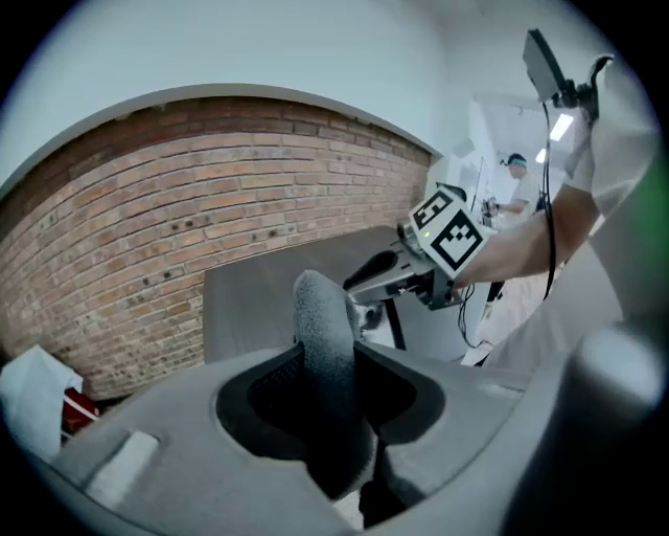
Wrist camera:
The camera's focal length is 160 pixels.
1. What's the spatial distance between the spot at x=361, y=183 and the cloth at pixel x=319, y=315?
My estimate is 100.3 cm.
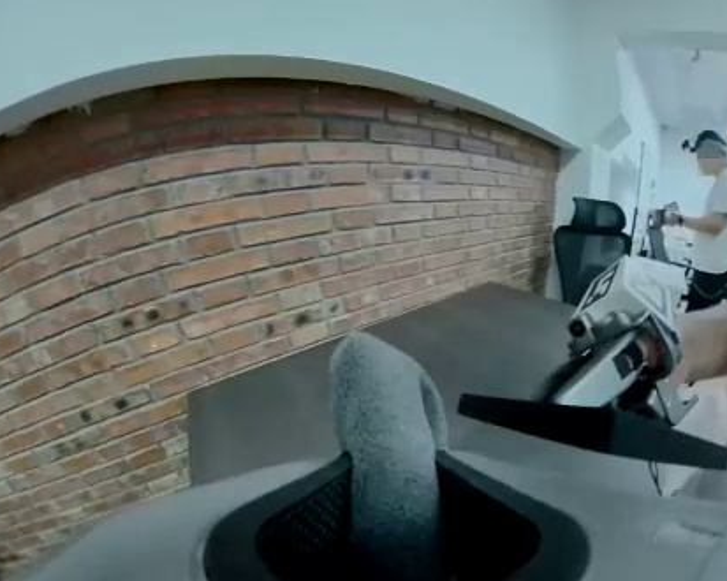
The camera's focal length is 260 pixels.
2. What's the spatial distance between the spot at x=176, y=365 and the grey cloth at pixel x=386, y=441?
My estimate is 69.4 cm.
